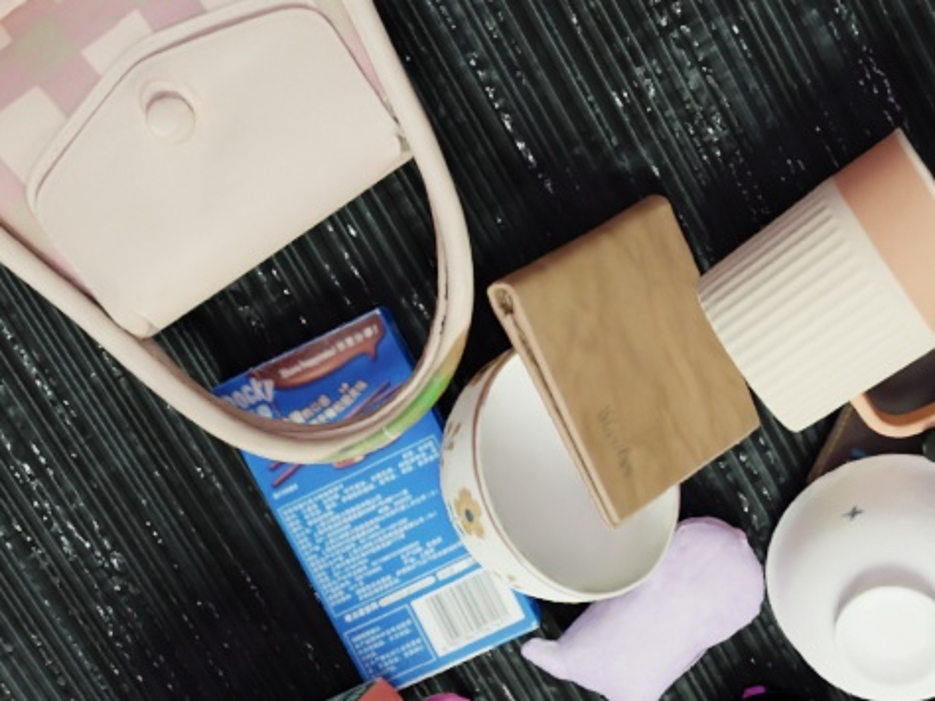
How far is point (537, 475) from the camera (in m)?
0.75
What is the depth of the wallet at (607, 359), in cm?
77.1
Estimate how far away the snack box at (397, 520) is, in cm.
80.9
